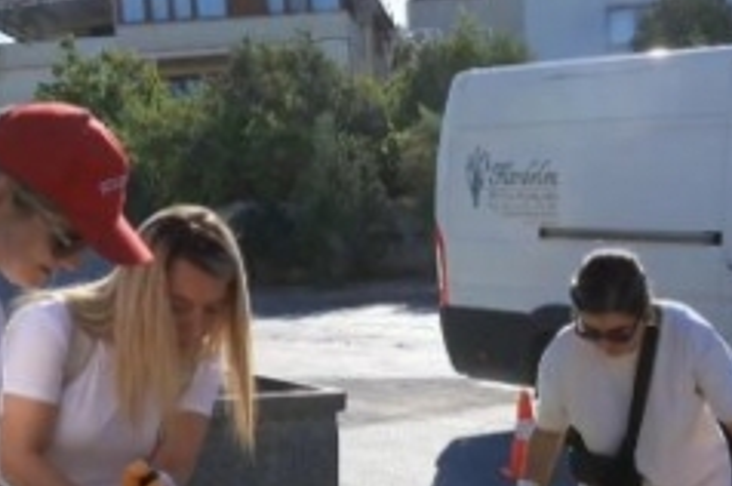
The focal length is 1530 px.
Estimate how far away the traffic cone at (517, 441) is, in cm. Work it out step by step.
Edges: (529, 390), (514, 481)
Physical size ≈ 28.1 cm
Size in the image = √((529 − 514)² + (481 − 390)²) = 92 px
Distance from the camera = focal length × physical size / size in the image = 1530 × 28.1 / 92 = 467.3 cm
